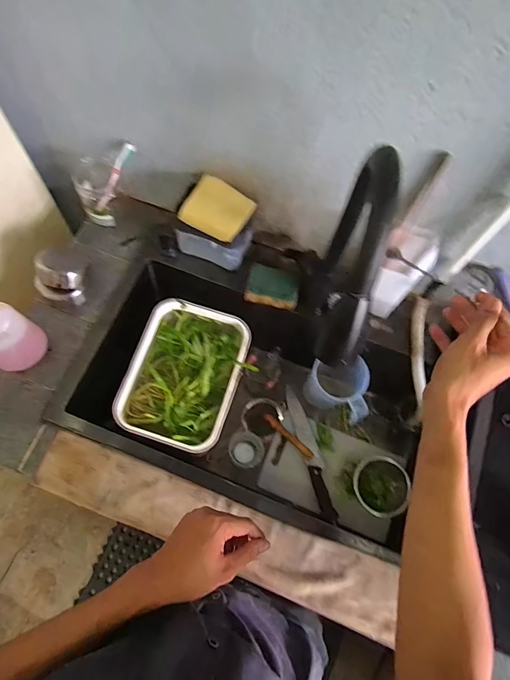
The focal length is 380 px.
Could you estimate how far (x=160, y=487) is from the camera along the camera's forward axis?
60.7cm

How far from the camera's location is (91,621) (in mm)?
362

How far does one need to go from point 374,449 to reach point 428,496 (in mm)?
443

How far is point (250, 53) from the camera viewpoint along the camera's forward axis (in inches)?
20.40

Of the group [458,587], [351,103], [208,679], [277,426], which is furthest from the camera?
[277,426]

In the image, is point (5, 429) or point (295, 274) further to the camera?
point (295, 274)

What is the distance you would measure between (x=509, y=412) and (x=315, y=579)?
453 mm

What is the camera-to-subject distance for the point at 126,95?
675 mm

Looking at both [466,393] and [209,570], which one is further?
[466,393]

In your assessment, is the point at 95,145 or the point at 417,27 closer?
the point at 417,27

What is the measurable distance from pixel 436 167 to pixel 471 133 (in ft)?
0.177

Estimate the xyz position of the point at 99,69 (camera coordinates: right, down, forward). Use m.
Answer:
(-0.257, -0.437, 0.644)

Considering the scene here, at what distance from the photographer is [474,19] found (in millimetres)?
425

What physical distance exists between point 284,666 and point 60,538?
4.013 ft

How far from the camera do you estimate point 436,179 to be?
0.568 metres

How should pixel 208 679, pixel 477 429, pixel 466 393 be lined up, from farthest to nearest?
pixel 477 429, pixel 466 393, pixel 208 679

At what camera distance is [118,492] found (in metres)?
0.598

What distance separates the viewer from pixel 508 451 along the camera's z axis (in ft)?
2.256

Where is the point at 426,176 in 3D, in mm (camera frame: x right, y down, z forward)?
(234, -223, 568)

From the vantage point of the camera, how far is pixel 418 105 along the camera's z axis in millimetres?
503

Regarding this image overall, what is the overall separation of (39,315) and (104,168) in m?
0.321

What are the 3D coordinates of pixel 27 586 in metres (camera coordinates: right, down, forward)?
(-0.825, 0.895, 1.243)

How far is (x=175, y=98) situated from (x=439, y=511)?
0.742 meters
